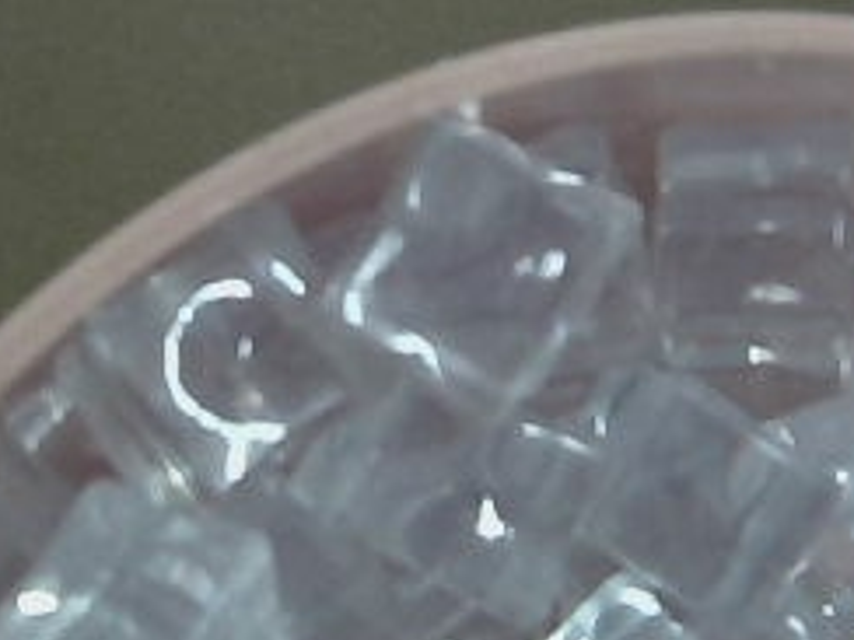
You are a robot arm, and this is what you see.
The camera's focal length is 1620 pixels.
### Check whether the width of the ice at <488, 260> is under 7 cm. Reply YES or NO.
YES

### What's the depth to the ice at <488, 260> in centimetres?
About 19.5 cm

